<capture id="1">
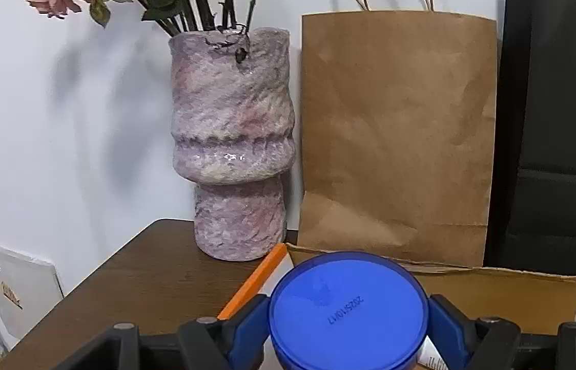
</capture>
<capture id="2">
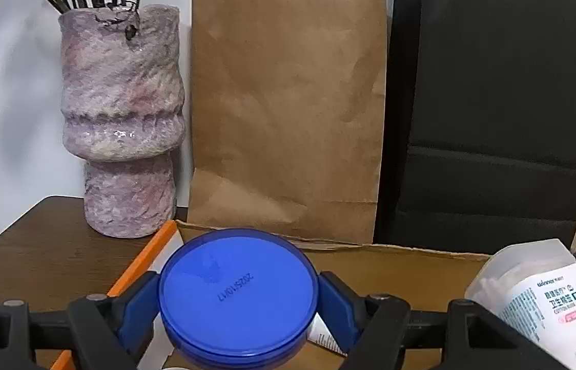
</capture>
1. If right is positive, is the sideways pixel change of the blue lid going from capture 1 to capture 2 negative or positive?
negative
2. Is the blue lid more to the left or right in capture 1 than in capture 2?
right
